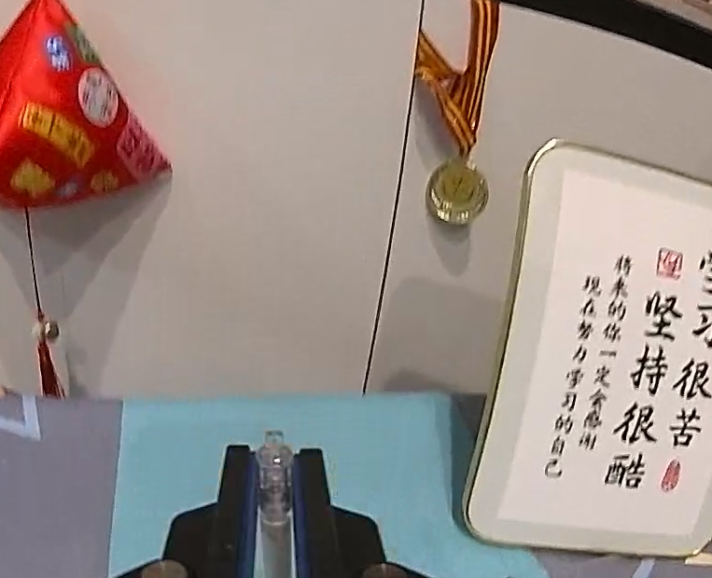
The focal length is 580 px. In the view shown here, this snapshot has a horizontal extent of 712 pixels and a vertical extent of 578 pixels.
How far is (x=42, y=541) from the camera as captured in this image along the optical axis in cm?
26.5

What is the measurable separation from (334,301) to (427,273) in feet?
0.353

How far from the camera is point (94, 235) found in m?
0.533

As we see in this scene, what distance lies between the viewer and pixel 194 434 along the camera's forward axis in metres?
0.371

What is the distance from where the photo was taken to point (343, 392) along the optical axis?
27.08 inches

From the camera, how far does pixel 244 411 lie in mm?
400

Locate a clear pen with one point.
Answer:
(274,533)

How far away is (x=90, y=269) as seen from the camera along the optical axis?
0.550 metres

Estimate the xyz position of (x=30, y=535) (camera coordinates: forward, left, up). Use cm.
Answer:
(26.6, 18.3, -14.1)

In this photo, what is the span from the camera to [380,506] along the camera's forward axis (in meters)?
0.339

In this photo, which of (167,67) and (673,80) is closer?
(167,67)

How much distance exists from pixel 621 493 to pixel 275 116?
0.425 m

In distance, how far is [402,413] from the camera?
0.425 meters

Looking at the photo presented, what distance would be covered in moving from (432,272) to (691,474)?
370 millimetres

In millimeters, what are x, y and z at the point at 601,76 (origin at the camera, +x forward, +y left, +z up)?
(555, -272, 231)

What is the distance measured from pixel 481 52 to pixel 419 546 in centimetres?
43.9

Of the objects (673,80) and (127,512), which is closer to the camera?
(127,512)

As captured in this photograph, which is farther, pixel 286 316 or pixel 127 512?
pixel 286 316
